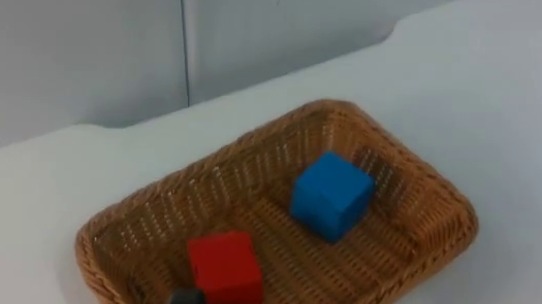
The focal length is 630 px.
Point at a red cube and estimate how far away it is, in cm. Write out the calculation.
Position in the image: (226, 272)
Endpoints: (195, 282), (260, 267)
Size in the image = sqrt((260 - 195)**2 + (282 - 267)**2) = 67 px
Real size ~ 5.1 cm
Distance = focal length * real size / size in the image = 630 * 5.1 / 67 = 48.0 cm
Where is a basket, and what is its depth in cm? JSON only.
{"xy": [427, 249], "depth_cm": 53.7}
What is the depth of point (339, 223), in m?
0.537
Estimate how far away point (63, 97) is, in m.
0.646
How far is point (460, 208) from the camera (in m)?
0.521
